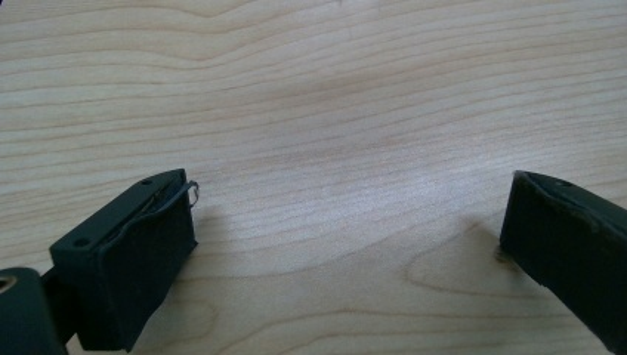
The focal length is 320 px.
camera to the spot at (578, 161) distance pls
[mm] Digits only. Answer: 115
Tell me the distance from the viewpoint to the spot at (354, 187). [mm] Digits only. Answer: 112
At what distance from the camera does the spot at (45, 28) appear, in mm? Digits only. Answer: 144
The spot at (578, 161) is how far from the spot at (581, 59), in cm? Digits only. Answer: 5.1
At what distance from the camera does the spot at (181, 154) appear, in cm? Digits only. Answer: 11.8
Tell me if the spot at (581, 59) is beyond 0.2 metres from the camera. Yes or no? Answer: no
